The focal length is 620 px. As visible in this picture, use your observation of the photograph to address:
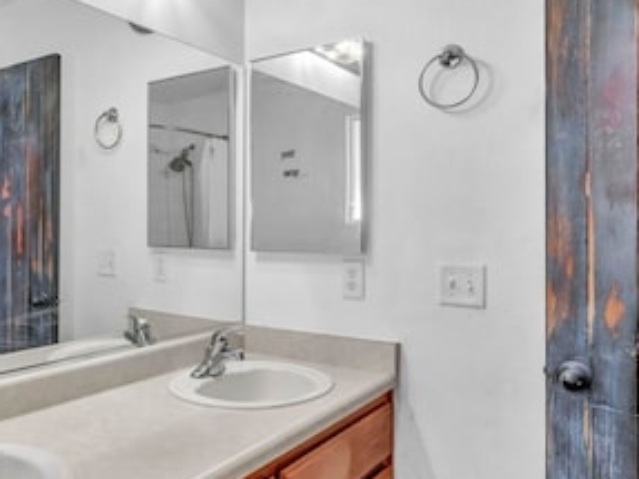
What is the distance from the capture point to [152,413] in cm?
145

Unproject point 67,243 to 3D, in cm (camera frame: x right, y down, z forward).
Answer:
(-70, 1, 159)

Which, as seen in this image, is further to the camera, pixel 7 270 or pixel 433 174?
pixel 433 174

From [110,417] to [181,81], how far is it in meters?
1.08

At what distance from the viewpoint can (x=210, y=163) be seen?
2.08m

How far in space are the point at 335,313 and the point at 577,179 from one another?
2.52 feet

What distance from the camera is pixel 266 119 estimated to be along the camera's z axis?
7.04 feet

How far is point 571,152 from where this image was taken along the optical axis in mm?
1714

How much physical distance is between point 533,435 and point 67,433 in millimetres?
1207

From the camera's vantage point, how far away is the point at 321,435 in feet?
5.12

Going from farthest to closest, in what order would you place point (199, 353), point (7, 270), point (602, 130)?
point (199, 353) > point (602, 130) > point (7, 270)

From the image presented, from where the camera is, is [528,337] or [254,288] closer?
[528,337]

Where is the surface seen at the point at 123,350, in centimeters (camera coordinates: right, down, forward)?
(-58, 33, 173)

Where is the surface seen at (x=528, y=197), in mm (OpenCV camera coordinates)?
(518, -112, 1774)

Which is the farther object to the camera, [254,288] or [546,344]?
[254,288]

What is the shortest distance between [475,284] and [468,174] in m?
0.30

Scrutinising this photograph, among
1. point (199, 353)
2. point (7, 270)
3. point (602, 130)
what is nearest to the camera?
point (7, 270)

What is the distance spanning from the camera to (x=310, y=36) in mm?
2069

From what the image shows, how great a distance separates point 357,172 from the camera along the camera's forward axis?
1.98 metres

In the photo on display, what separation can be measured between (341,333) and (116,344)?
2.34ft

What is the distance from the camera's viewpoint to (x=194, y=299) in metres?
1.99

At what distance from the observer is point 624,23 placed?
64.9 inches

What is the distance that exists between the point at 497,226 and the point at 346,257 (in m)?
0.44
